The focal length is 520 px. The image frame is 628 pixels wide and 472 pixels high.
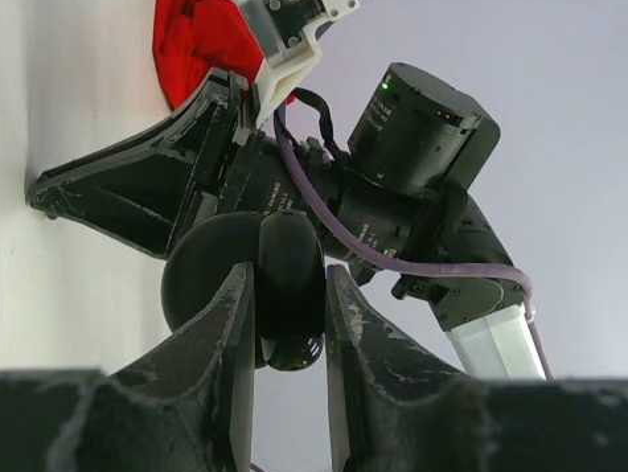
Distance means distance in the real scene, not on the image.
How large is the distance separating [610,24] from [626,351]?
58.3 centimetres

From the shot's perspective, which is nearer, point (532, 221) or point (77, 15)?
point (77, 15)

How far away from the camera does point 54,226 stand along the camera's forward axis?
0.32m

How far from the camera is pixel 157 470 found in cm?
3.6

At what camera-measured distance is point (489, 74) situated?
875 millimetres

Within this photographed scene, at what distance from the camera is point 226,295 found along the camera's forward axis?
4.52 inches

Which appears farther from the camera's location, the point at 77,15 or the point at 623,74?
the point at 623,74

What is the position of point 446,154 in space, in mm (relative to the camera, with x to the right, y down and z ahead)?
(69, -43, 272)

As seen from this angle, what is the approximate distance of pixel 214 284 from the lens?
0.516 feet

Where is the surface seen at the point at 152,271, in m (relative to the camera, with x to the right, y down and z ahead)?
(-0.191, 0.042, 0.607)

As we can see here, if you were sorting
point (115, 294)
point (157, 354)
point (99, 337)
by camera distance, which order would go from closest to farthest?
1. point (157, 354)
2. point (99, 337)
3. point (115, 294)

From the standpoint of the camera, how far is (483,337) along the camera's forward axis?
0.34m

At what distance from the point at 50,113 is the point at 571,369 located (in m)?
0.95

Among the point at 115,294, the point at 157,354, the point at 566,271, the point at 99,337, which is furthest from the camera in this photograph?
the point at 566,271

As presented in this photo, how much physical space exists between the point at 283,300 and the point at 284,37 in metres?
0.15

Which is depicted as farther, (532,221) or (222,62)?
(532,221)

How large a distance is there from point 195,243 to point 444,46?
2.669 feet

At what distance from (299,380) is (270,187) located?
2.243 feet

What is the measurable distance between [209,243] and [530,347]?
0.27 meters

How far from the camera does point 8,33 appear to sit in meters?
0.25

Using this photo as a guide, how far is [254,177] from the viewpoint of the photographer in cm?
27.0

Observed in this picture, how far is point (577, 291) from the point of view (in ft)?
3.06

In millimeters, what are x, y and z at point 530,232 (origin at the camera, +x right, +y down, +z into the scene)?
(379, -8, 911)
